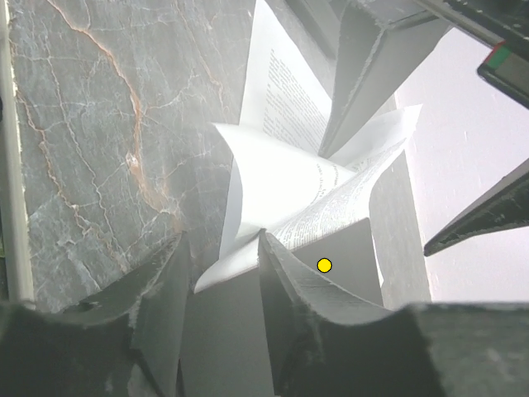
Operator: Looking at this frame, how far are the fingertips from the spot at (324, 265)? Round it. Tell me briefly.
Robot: The spot at (324, 265) sits 15 centimeters from the gripper's fingertips.
